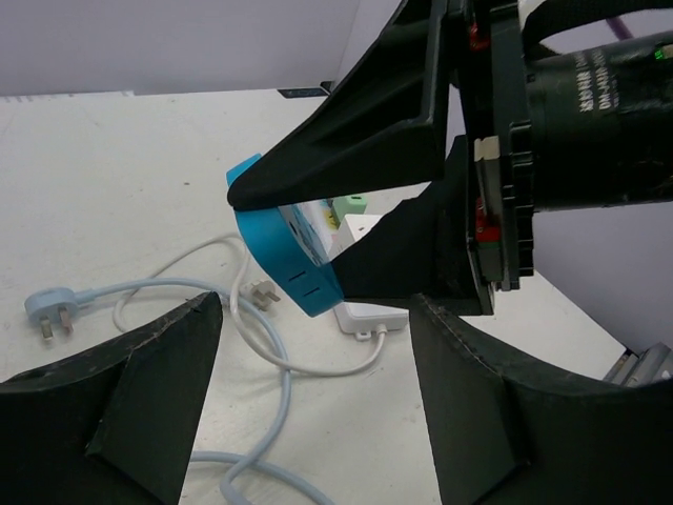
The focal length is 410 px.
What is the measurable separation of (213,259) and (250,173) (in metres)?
0.321

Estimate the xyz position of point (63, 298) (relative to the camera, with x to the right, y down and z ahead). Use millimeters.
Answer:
(-219, 35, 338)

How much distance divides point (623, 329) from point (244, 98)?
2.310 ft

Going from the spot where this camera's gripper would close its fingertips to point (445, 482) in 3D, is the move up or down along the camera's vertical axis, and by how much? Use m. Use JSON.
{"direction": "down", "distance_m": 0.041}

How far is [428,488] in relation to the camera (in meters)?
0.348

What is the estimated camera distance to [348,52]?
842 millimetres

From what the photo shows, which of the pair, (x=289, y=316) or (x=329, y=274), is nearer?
(x=329, y=274)

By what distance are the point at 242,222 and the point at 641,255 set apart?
60.5 centimetres

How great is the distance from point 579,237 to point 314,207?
15.48 inches

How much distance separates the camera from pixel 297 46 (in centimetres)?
77.4

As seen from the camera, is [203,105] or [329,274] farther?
[203,105]

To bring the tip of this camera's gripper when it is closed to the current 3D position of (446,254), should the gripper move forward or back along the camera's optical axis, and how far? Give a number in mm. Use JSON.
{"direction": "forward", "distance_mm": 37}

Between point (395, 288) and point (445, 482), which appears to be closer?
point (445, 482)

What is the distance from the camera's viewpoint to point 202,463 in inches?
12.31

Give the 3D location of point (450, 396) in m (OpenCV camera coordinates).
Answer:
(0.030, 0.034, 0.100)

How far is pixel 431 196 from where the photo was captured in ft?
0.676

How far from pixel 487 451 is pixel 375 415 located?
32.3 centimetres

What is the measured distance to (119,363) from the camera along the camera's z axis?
8.2 centimetres

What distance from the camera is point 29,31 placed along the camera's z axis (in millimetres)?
518

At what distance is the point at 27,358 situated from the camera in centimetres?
32.8

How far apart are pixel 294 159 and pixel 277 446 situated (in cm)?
27.2

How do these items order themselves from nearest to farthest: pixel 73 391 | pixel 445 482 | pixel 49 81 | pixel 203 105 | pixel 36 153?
pixel 73 391 → pixel 445 482 → pixel 36 153 → pixel 49 81 → pixel 203 105

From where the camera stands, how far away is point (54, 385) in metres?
0.065

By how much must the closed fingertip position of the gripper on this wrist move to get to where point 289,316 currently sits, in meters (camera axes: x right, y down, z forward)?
(-0.035, 0.045, 0.281)

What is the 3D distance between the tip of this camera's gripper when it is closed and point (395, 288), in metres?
0.052

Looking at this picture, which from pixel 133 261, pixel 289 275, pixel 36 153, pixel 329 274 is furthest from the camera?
pixel 36 153

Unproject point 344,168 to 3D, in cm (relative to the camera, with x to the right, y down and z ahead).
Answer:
(0.5, -2.6, 12.3)
